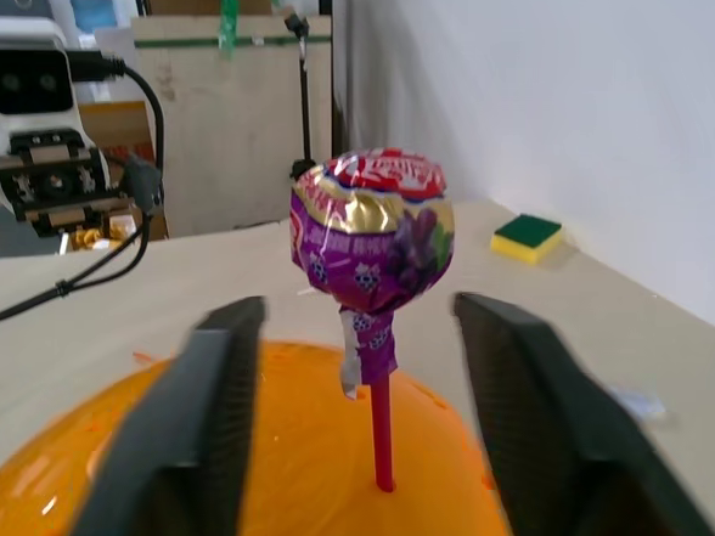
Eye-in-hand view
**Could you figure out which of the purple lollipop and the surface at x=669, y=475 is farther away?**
The purple lollipop.

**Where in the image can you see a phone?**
No phone in this image.

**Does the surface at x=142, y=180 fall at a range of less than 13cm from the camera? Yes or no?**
No.

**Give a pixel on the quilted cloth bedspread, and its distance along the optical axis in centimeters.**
No quilted cloth bedspread in this image.

